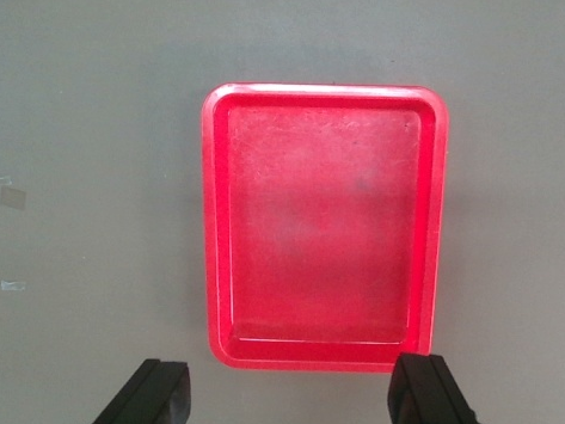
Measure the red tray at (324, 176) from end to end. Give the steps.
Physical span ≈ 33.1 cm
Opposite edges: (319, 370), (325, 86)
Span in the image = sqrt((325 - 319)^2 + (370 - 86)^2) = 284 px
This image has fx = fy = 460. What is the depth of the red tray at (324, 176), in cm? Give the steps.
Depth = focal length * physical span / span in the image = 460 * 33.1 / 284 = 53.6 cm
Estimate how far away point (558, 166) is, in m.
0.528
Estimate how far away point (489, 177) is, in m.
0.533
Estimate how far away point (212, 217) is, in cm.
52.3
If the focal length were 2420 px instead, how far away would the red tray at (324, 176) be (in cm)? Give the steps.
Depth = focal length * physical span / span in the image = 2420 * 33.1 / 284 = 282.0 cm
